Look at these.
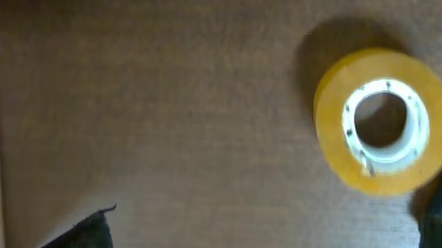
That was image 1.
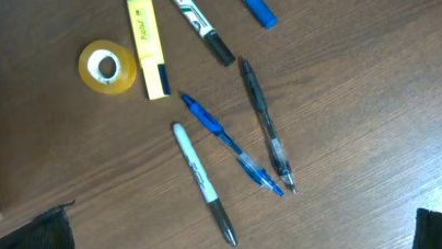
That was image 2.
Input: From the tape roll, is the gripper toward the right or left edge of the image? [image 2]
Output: right
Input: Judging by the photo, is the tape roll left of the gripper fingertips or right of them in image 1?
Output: right
